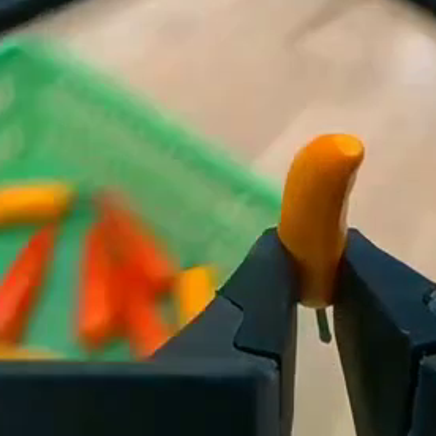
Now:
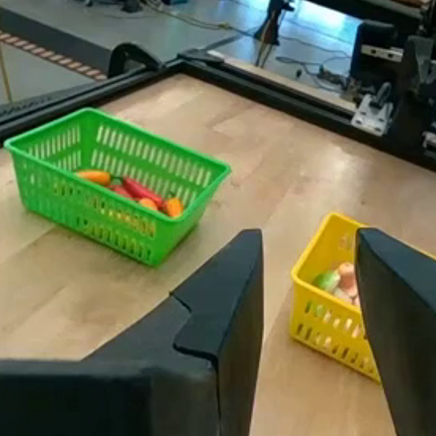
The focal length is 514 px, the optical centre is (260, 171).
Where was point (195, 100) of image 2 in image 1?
out of view
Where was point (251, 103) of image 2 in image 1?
out of view
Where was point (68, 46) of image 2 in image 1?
out of view
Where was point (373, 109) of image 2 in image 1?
out of view
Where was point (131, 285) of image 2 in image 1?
out of view
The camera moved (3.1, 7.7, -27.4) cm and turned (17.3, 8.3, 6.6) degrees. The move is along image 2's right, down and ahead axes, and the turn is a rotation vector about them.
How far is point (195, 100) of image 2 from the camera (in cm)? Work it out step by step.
In image 1: out of view, so can't triangulate
Depth ≈ 72.6 cm
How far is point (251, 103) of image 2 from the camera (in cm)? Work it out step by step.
In image 1: out of view, so can't triangulate
Depth ≈ 77.7 cm
